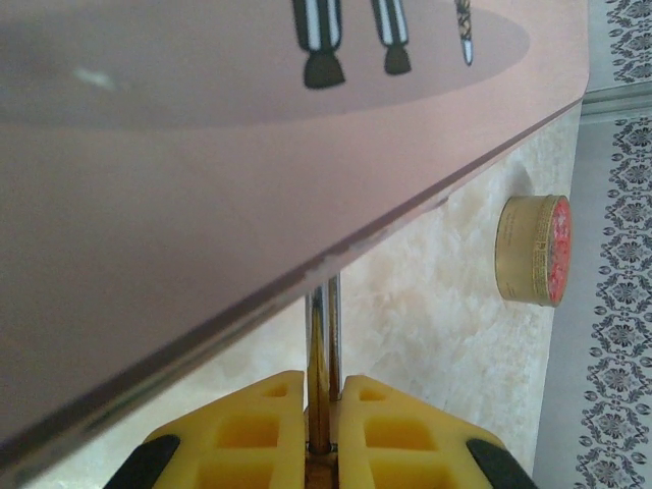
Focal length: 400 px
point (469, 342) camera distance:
30.7 cm
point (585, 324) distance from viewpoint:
57.2 cm
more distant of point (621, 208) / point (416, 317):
point (621, 208)
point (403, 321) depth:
22.9 cm
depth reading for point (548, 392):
57.4 cm
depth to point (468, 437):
6.4 cm
